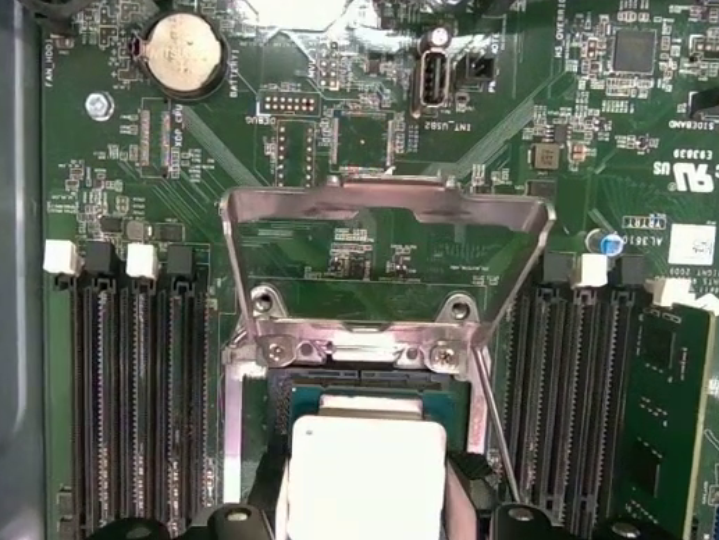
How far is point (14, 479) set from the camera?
0.146 m

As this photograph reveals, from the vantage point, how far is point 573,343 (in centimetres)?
16.0

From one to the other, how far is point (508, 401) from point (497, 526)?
6.0 cm

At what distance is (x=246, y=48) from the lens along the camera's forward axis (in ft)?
0.486

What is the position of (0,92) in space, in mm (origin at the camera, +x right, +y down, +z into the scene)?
(-90, -44, 132)

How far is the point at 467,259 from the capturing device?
159 mm

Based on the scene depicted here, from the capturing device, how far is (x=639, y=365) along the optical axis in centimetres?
15.6

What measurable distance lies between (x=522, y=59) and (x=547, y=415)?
0.334 ft

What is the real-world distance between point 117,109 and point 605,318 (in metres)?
0.148

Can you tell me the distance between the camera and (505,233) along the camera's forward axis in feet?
0.520

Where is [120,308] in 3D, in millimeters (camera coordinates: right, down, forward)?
(-67, 11, 151)

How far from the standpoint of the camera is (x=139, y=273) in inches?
5.38

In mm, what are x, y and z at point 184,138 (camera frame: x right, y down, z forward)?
(-48, -36, 150)

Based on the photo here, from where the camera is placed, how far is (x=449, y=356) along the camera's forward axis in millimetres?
158

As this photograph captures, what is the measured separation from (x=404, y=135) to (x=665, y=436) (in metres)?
0.104

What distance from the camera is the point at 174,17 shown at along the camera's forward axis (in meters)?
0.141

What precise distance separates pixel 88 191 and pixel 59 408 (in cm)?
6.3

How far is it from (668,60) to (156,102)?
0.470ft
